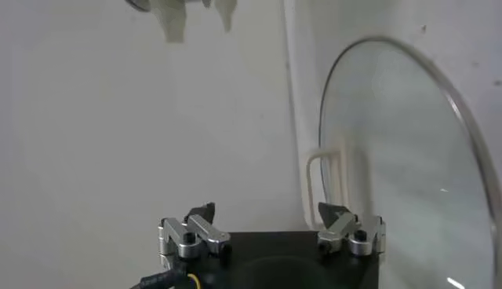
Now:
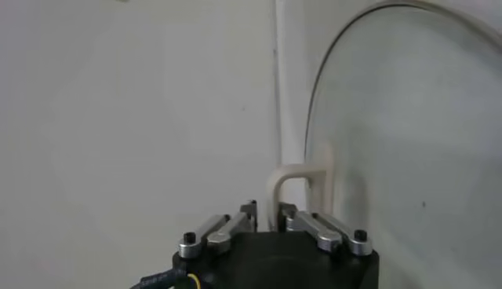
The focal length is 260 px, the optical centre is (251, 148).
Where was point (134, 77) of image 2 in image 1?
[169, 94]
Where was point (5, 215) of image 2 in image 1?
[66, 217]
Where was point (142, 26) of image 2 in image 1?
[175, 52]
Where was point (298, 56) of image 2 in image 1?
[309, 70]
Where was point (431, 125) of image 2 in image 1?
[401, 118]
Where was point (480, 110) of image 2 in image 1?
[423, 108]
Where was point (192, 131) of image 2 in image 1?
[219, 138]
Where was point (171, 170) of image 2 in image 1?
[202, 172]
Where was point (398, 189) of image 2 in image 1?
[387, 164]
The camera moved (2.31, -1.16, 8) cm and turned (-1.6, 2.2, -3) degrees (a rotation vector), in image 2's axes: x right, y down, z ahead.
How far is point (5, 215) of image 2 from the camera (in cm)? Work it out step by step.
In image 1: (66, 217)
Lens distortion: small
Without the rotation = (66, 217) rotated by (1.6, -2.2, 3) degrees = (49, 201)
Disparity in x = 49 − 5 = 44 px
Pixels from centre = 49 − 251 = -202 px
Depth = (focal length × move right − pixels from centre × move ahead) / disparity = (260 × 2.31 − (-202) × 8) / 44 = (600.6 − (-1616)) / 44 = 2216.6 / 44 = 50.4 cm
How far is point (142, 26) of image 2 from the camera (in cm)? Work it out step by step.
In image 1: (175, 52)
Lens distortion: small
Without the rotation = (175, 52) rotated by (1.6, -2.2, 3) degrees = (169, 38)
Disparity in x = 169 − 142 = 27 px
Pixels from centre = 169 − 251 = -82 px
Depth = (focal length × move right − pixels from centre × move ahead) / disparity = (260 × 2.31 − (-82) × 8) / 27 = (600.6 − (-656)) / 27 = 1256.6 / 27 = 46.5 cm
